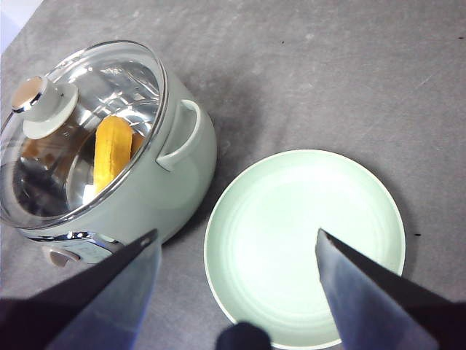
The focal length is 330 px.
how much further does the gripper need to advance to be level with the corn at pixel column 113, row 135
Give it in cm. It's 28.9 cm.
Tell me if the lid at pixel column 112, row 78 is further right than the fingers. no
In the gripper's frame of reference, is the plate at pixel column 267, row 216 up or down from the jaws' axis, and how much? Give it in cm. You'd move 11.1 cm down.
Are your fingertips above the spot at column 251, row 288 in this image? Yes.
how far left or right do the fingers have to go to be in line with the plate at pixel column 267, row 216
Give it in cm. Something like 3.4 cm right.
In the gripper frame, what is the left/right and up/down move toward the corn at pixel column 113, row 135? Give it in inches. Go 6.1 in left and 1.3 in down.
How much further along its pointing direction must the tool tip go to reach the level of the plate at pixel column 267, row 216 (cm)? Roughly 22.0 cm ahead of the tips.
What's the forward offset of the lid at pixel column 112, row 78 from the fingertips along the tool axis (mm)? About 335 mm along the axis.
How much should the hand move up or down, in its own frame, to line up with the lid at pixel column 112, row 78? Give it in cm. Move the gripper 3.3 cm up.
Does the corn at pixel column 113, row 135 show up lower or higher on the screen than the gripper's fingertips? In the image, the corn at pixel column 113, row 135 appears higher than the gripper's fingertips.
